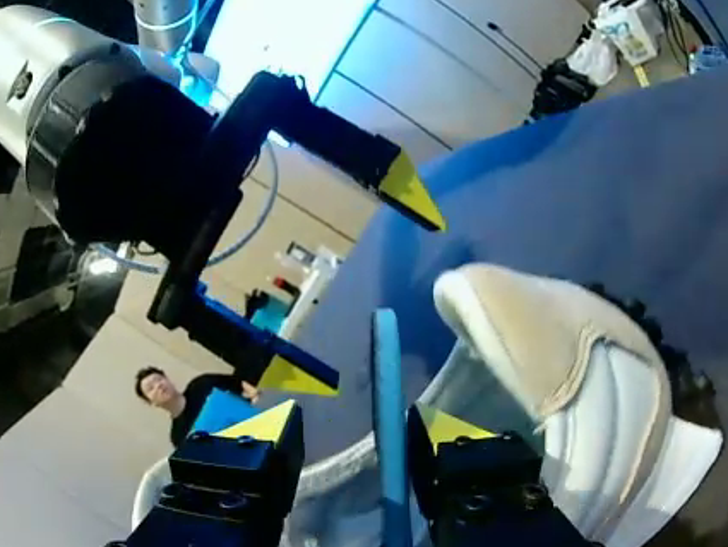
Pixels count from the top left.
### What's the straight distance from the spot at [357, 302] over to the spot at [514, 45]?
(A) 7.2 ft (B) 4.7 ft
(A) 7.2 ft

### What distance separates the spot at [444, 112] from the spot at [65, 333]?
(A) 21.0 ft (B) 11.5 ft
(A) 21.0 ft

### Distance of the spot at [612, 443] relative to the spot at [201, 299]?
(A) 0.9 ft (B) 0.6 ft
(B) 0.6 ft

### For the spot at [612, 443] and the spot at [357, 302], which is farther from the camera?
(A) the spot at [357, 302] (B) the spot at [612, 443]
(A) the spot at [357, 302]

